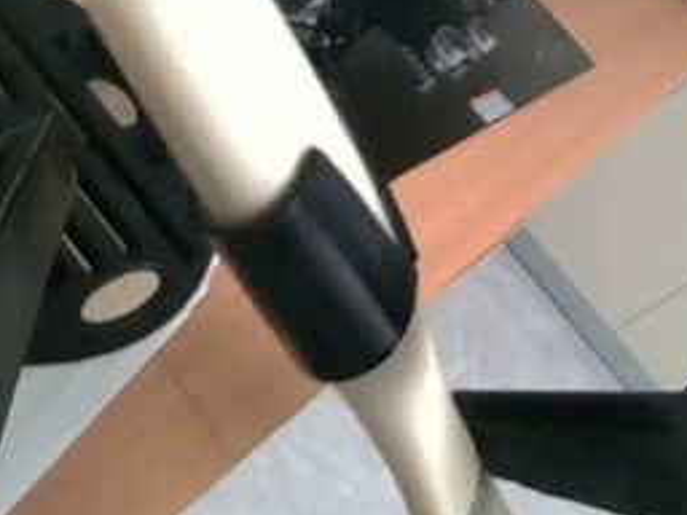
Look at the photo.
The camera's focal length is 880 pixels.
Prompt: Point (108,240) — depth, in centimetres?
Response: 22.0 cm, roughly.

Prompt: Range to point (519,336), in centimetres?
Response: Maybe 206.0 cm.

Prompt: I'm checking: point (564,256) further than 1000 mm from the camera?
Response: yes

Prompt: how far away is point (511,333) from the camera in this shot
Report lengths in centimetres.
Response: I'd estimate 205.7 cm.

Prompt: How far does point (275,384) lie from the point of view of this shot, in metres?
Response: 0.518 m, roughly.

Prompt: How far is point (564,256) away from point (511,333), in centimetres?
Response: I'd say 22.8 cm.

